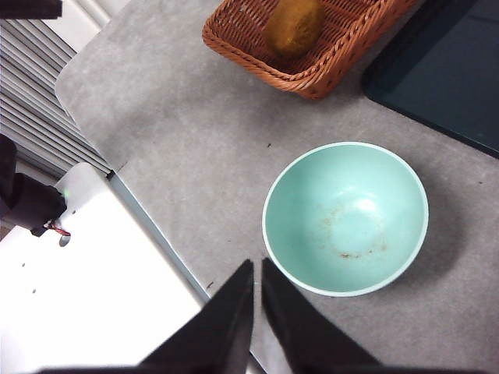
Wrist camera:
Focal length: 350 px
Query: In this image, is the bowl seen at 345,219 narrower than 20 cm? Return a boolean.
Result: true
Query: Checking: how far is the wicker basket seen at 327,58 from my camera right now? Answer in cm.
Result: Estimated at 31.7 cm.
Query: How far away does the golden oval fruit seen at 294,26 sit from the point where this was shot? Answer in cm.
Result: About 36.8 cm.
